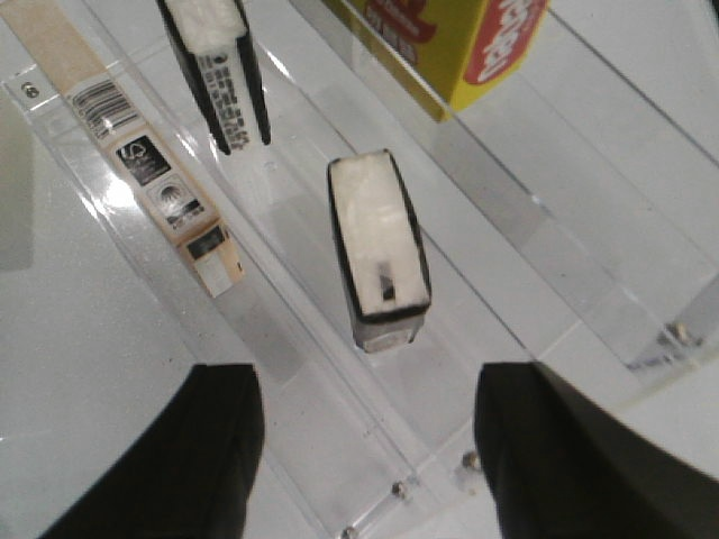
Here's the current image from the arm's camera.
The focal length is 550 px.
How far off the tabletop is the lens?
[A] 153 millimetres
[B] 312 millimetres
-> B
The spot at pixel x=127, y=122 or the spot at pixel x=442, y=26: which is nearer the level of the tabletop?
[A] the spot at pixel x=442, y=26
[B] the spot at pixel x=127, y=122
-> B
